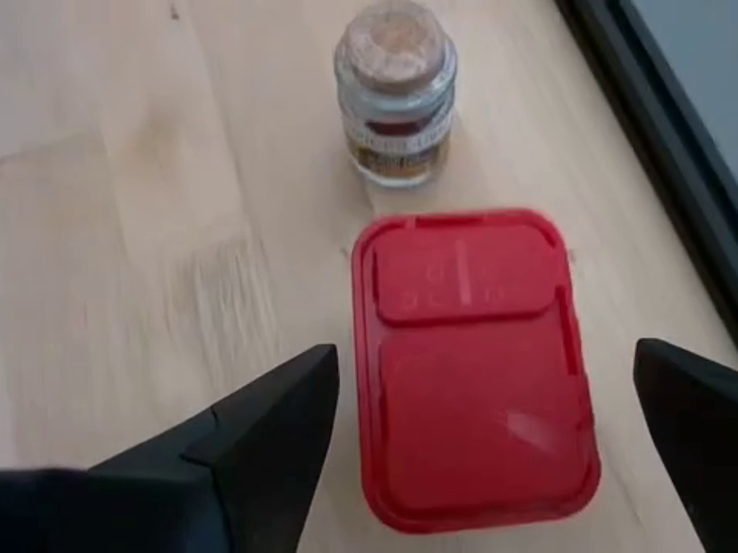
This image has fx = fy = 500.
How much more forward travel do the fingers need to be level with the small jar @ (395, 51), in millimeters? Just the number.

67

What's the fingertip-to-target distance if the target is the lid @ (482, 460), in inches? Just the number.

0.8

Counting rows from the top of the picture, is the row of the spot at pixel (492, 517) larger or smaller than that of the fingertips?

larger

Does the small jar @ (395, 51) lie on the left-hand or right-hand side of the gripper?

left

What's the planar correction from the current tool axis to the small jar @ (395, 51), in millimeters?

left: 22, up: 67

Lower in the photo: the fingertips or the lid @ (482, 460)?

the lid @ (482, 460)

